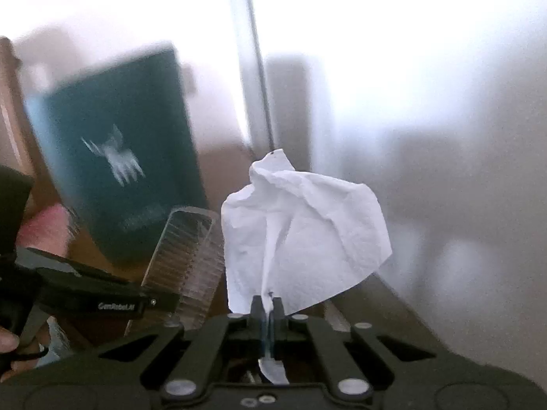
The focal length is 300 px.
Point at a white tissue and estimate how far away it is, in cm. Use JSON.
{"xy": [303, 235], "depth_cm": 15.0}
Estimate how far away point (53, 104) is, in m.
0.252
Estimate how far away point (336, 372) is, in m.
0.063
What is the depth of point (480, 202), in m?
0.272
